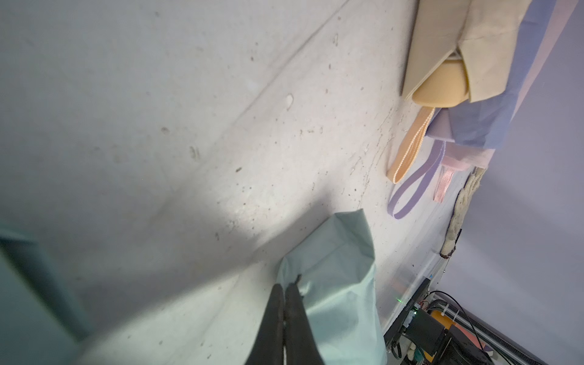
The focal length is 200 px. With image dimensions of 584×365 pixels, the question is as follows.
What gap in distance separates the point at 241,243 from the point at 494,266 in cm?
79.6

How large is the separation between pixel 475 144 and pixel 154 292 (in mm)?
217

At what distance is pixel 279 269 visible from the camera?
4.41 inches

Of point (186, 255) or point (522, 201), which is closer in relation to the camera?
point (186, 255)

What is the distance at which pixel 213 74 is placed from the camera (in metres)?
0.062

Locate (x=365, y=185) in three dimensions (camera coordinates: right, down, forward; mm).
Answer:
(56, 4, 148)

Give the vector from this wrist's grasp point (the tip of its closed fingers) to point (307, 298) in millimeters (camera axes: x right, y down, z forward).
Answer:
(10, 4, 5)

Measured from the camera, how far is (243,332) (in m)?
0.115

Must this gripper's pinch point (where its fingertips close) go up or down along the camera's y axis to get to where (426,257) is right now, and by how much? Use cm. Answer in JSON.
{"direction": "down", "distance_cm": 9.4}

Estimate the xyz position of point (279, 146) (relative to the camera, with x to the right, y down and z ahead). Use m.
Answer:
(-0.003, -0.013, 0.086)

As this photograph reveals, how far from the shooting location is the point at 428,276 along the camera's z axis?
1.680 ft

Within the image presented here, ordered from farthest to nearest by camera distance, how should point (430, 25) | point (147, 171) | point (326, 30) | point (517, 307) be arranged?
point (517, 307), point (430, 25), point (326, 30), point (147, 171)

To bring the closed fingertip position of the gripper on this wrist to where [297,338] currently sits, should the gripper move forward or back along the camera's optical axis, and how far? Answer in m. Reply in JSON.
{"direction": "back", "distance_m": 0.031}

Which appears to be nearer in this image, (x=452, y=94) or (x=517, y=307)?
(x=452, y=94)

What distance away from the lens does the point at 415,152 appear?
0.487ft

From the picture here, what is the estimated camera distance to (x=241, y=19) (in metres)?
0.062

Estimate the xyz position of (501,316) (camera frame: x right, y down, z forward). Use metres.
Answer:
(0.631, 0.379, 0.604)

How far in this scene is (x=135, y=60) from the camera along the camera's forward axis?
1.98 inches

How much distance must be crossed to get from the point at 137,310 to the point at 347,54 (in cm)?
12.7

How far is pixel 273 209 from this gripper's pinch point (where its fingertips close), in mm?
38

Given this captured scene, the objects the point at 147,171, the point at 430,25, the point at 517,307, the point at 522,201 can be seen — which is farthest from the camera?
the point at 517,307

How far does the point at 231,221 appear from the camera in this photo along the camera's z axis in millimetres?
84

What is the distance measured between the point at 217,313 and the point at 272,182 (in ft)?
0.213

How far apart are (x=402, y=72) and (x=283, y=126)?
0.097 metres

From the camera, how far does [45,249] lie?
5.2 centimetres

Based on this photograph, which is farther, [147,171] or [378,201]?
[378,201]

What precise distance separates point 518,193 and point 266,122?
2.241ft
